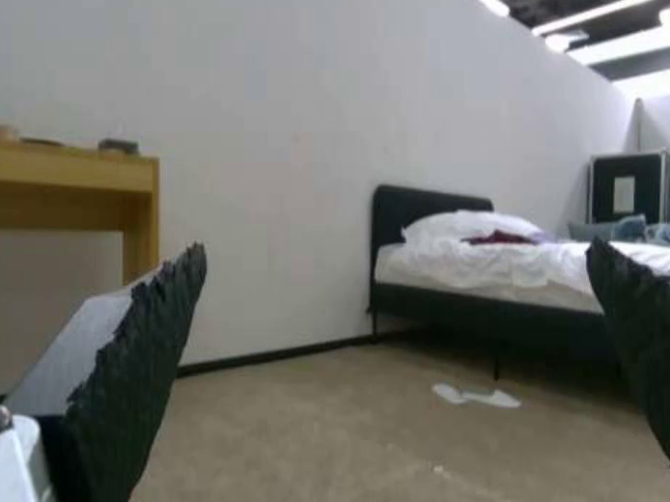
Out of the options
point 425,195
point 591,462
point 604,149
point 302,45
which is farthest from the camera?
point 604,149

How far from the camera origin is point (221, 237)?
8.292ft

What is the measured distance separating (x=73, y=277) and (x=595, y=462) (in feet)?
7.100

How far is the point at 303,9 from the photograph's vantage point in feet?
9.341

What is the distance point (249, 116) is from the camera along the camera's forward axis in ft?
8.613

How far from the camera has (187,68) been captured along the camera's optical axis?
95.05 inches

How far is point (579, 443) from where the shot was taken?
1671 millimetres

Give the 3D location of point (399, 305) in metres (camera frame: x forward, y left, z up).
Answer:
(3.018, -0.422, -0.265)

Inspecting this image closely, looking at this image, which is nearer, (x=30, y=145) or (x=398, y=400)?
(x=30, y=145)

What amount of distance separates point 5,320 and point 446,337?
257.5cm

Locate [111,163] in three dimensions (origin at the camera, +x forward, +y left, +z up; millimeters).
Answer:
(1791, 822, 242)

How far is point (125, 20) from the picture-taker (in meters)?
2.233

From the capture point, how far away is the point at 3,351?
196.7 centimetres

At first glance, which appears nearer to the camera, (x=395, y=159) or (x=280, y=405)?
(x=280, y=405)

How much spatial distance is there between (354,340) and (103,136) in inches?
66.83

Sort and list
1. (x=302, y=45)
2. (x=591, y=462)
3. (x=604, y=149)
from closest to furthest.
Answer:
(x=591, y=462)
(x=302, y=45)
(x=604, y=149)

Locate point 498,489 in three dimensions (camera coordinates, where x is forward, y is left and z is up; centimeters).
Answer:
(137.0, -49.3, -53.8)

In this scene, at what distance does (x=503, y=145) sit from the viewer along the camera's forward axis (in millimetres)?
4202

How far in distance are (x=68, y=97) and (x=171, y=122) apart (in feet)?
1.445

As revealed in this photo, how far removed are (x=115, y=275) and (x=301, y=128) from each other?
1.204 metres

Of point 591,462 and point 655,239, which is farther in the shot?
point 655,239

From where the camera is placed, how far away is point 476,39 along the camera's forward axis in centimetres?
391.7

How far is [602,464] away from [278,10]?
234.2 cm
